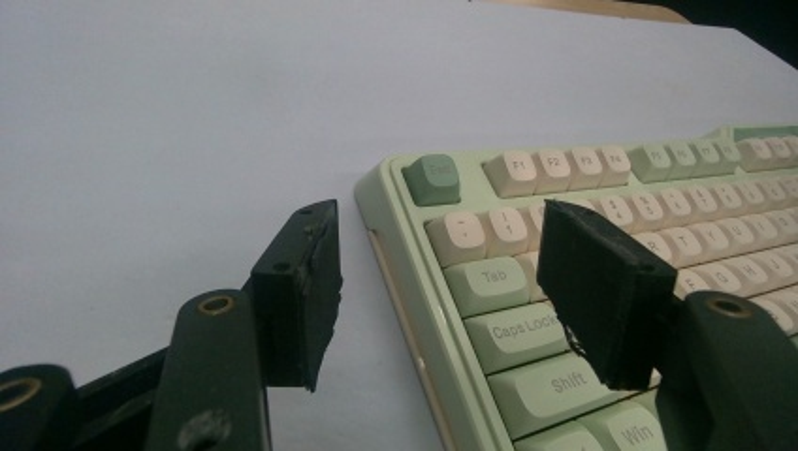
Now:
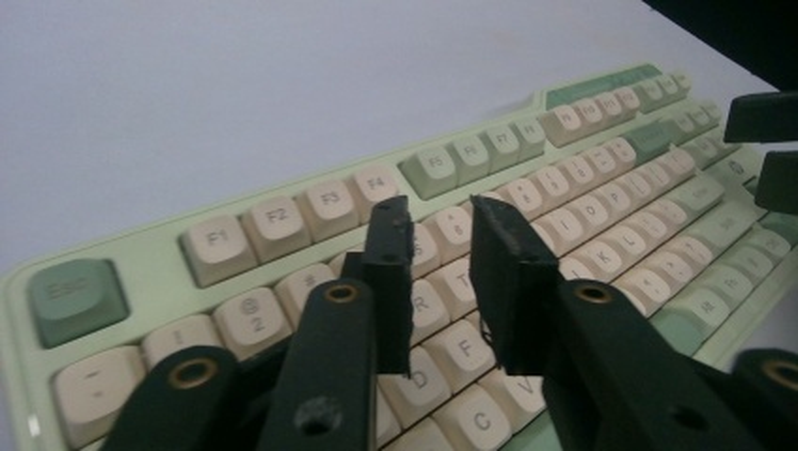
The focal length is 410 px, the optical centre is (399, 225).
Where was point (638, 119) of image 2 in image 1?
out of view
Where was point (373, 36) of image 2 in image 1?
[565, 67]
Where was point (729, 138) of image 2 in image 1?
out of view
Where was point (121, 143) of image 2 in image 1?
[397, 107]
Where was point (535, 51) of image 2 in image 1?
[702, 103]
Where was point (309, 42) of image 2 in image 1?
[517, 63]
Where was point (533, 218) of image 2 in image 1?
[730, 217]
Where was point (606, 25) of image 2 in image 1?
[770, 92]
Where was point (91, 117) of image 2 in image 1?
[376, 86]
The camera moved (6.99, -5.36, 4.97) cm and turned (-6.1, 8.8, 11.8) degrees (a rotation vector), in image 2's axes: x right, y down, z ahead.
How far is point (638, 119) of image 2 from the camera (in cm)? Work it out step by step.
Match in image 1: out of view, so can't triangulate
Depth by eye ≈ 23.4 cm
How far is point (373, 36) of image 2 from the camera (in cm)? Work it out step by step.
Match in image 1: (565, 67)
Lens distortion: small
Without the rotation = (565, 67) rotated by (6.1, -8.8, -11.8) degrees = (463, -2)
Parallax in x = 463 − 373 = 90 px
Pixels from centre = 463 − 399 = 64 px
Depth = (focal length × move right − pixels from centre × move ahead) / parallax = (410 × 6.99 − 64 × 4.97) / 90 = (2865.9 − 318.08) / 90 = 2547.82 / 90 = 28.3 cm
